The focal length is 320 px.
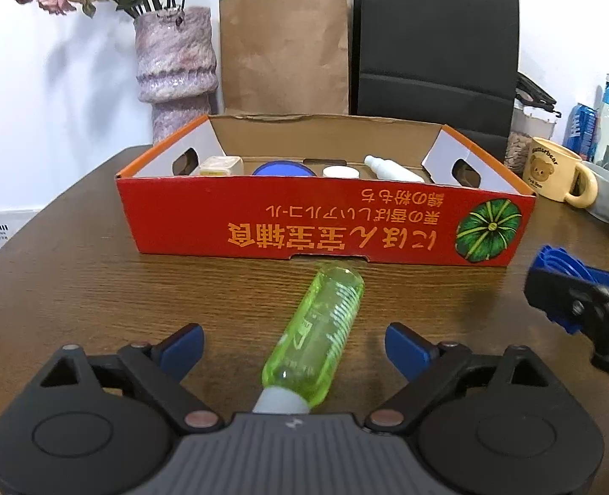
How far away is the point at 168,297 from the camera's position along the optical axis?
8.08 inches

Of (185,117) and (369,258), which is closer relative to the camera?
(369,258)

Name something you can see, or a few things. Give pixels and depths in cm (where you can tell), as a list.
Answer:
- clear green bottle [319,331]
- red cardboard box [323,229]: 22.2 cm
- white bottle [391,169]: 34.3 cm
- small cream box [221,165]: 32.2 cm
- white jar [341,172]
- blue lid [283,168]

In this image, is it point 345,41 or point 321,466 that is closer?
point 321,466

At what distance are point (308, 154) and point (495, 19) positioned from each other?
1.196 feet

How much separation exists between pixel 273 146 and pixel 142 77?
237 millimetres

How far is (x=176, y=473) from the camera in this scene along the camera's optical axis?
0.133 feet

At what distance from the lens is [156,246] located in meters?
0.239

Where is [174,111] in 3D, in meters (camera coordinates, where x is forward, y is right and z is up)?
(0.426, -0.199, 0.210)

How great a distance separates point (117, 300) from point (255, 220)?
119 mm

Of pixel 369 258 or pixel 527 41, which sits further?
pixel 527 41

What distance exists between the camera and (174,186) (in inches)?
8.03

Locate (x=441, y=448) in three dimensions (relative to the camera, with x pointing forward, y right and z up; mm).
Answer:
(47, 26, -38)

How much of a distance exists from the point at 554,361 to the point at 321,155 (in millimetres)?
364

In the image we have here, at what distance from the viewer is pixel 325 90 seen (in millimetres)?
434

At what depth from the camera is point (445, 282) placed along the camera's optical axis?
223 millimetres

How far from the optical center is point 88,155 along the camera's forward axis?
58.1cm

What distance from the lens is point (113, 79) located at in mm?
486
